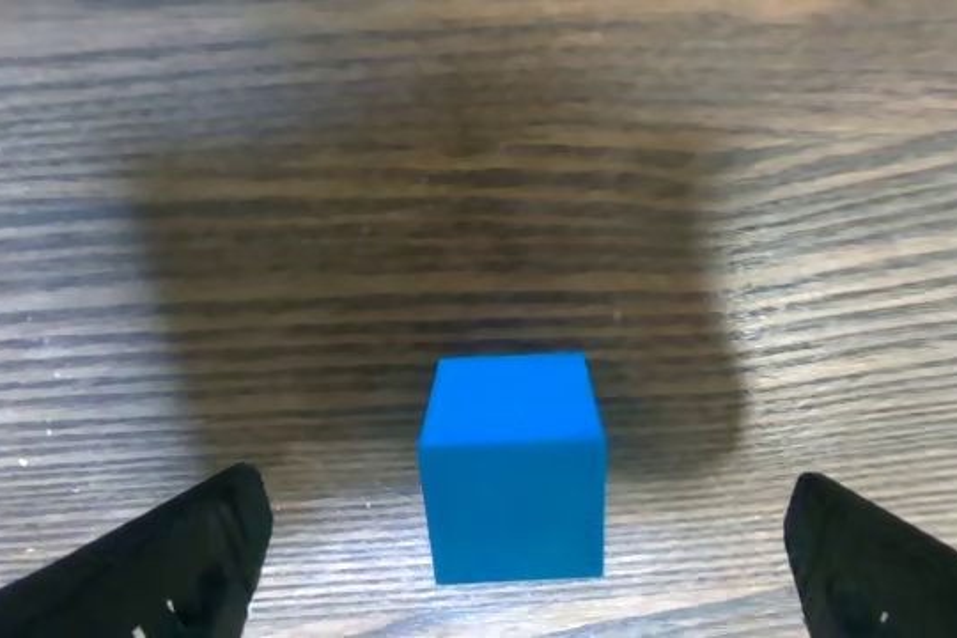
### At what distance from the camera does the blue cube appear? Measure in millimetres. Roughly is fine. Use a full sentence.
The camera depth at the blue cube is 78 mm.

